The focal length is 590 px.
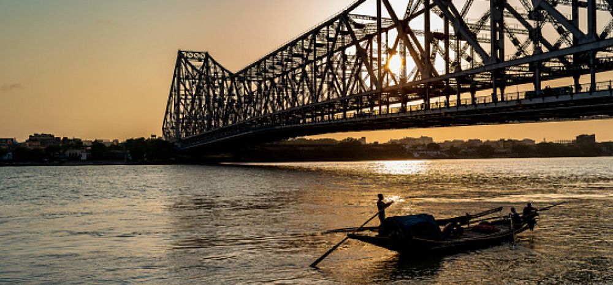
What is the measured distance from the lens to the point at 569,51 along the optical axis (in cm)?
5056

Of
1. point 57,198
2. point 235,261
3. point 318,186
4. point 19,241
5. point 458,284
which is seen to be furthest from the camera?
point 318,186

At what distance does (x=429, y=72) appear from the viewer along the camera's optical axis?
72250mm

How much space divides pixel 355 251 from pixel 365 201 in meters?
24.9

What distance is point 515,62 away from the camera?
2207 inches

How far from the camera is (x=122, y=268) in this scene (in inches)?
968

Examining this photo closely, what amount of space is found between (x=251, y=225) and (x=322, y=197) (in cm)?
2036

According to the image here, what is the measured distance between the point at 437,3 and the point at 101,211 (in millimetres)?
43692

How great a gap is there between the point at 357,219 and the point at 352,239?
818 centimetres

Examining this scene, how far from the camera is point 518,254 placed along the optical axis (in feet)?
86.4

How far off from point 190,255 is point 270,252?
3.62 meters

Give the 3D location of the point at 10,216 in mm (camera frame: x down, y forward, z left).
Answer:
(5633, 45344, 22695)

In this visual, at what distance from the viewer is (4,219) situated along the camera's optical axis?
43.2 metres

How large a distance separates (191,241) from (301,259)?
26.4 ft

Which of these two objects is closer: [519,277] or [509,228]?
[519,277]

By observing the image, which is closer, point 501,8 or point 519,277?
point 519,277

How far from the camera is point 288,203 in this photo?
52031 millimetres

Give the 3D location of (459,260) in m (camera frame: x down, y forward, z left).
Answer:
(5.02, 25.14, -6.49)

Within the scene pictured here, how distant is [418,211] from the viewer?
43.5 metres

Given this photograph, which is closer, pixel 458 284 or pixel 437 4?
pixel 458 284

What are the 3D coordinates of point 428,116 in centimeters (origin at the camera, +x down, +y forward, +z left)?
(-320, 7181, -1476)

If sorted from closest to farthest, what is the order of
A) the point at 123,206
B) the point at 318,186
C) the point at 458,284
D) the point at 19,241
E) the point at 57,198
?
the point at 458,284
the point at 19,241
the point at 123,206
the point at 57,198
the point at 318,186

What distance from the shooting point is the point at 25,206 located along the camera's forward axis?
5291 centimetres
